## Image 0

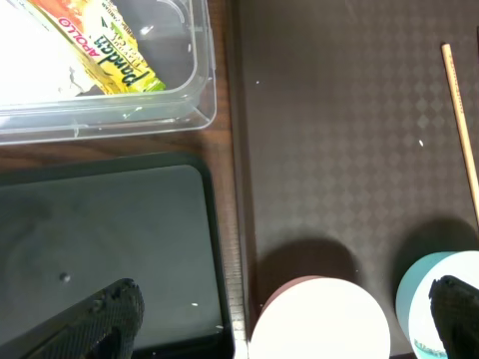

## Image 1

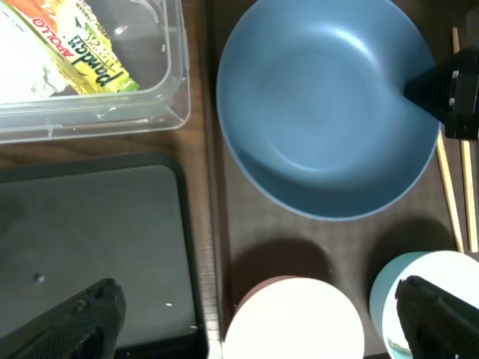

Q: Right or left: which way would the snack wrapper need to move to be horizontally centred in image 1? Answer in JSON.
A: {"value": "right"}
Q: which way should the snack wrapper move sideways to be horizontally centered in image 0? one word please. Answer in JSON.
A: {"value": "right"}
